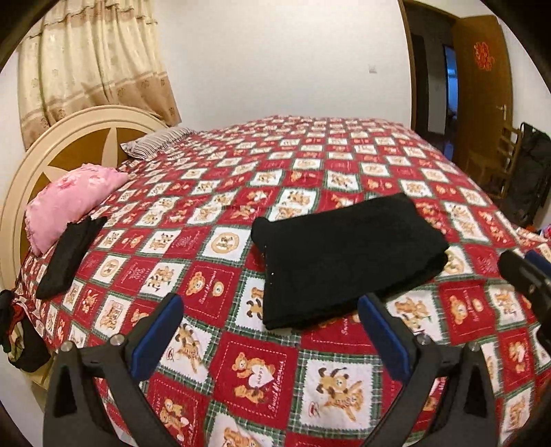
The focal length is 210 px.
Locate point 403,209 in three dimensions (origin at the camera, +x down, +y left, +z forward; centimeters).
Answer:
(-3.9, -21.1, 28.1)

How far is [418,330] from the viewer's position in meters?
0.188

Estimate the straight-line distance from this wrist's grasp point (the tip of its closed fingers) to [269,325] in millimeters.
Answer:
111

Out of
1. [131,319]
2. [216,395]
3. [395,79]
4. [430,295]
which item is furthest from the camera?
[395,79]

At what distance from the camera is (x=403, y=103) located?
1.597 meters

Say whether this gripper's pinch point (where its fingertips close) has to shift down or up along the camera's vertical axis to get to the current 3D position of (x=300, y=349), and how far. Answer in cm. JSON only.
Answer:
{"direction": "down", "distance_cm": 9.3}

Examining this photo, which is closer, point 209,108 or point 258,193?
point 258,193

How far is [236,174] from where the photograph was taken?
60.9 centimetres

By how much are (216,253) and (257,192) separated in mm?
203

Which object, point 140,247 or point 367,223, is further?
point 140,247

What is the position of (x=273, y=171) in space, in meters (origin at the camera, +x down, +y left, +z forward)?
(-0.175, -0.011, 0.564)

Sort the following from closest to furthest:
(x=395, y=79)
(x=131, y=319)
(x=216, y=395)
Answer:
(x=216, y=395), (x=131, y=319), (x=395, y=79)

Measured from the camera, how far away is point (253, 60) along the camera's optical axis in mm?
1599

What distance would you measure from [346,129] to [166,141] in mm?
1220

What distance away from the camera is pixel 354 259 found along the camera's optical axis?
248 millimetres

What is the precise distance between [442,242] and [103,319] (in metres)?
0.555

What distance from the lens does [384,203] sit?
301 mm

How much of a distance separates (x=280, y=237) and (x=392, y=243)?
15.7 cm

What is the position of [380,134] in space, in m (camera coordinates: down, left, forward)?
(-0.438, -0.486, 0.753)

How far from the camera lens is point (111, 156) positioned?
1150 mm

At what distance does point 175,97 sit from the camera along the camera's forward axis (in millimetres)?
1678

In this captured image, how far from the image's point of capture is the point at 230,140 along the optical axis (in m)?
1.013

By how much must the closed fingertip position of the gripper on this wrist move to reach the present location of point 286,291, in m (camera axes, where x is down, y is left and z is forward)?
(0.029, -0.020, 0.101)

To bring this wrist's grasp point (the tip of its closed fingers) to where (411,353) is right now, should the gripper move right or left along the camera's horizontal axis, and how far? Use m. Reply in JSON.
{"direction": "right", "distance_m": 0.053}

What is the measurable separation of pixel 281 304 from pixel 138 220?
0.482 m

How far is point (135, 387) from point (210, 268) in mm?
284
